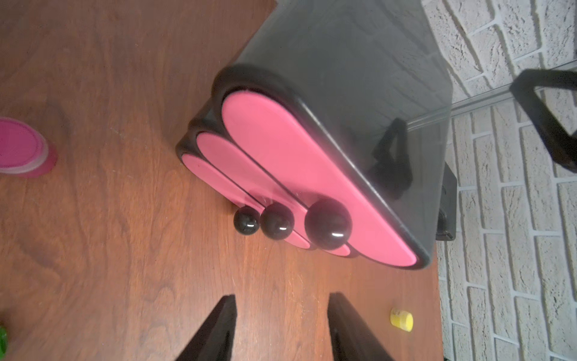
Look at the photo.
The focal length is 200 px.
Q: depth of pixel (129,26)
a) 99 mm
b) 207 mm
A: b)
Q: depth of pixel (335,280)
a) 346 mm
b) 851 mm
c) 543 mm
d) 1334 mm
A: a)
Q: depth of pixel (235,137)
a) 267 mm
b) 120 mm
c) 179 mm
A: b)
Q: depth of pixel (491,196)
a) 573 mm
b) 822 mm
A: a)
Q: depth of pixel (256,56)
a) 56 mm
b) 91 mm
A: b)
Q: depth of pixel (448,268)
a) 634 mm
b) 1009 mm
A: a)
